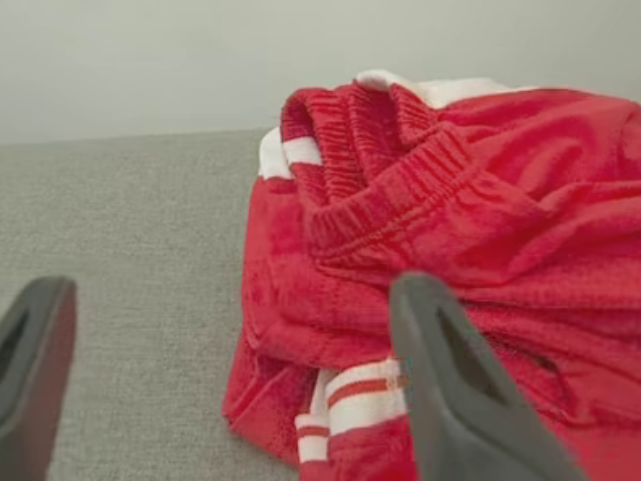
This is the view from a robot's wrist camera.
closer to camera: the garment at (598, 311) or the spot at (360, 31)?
the garment at (598, 311)
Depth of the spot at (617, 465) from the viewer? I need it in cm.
approx. 23.1 centimetres
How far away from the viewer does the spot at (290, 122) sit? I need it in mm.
approx. 304 millimetres
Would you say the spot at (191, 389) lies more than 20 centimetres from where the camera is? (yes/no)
yes
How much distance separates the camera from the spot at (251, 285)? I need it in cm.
approx. 27.9 centimetres
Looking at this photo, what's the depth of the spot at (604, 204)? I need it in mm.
approx. 247 millimetres
